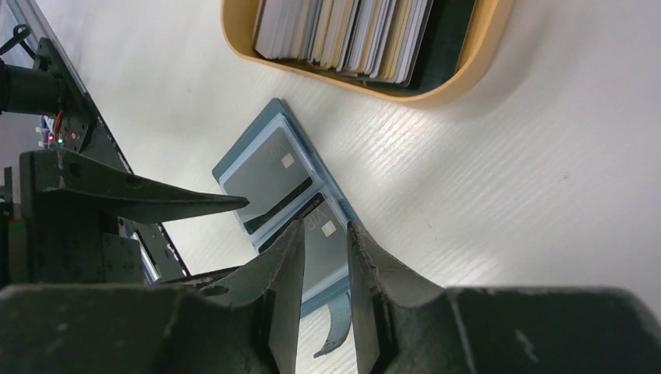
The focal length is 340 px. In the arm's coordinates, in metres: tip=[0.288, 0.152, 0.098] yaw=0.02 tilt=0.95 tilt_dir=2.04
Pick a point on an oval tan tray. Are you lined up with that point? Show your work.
Oval tan tray: pixel (485, 27)
Spot straight below the gripper: (398, 205)
Error right in the picture ≈ 0.057 m
Error up in the picture ≈ 0.092 m
Picture right, in the arm's axes = (cos(yaw), sin(yaw)) = (cos(0.02), sin(0.02)) = (1.000, 0.020)
Picture up, in the arm's axes = (-sin(yaw), cos(yaw)) = (-0.020, 1.000)
Move = error right × picture right + error up × picture up = 0.057 × (1.000, 0.020) + 0.092 × (-0.020, 1.000) = (0.055, 0.093) m
Target = tip + move = (0.288, 0.152) + (0.055, 0.093) = (0.343, 0.245) m
Length of the move = √(0.055² + 0.093²) = 0.108 m
Lined up (within 0.02 m)? 0.108 ≥ 0.02, so no
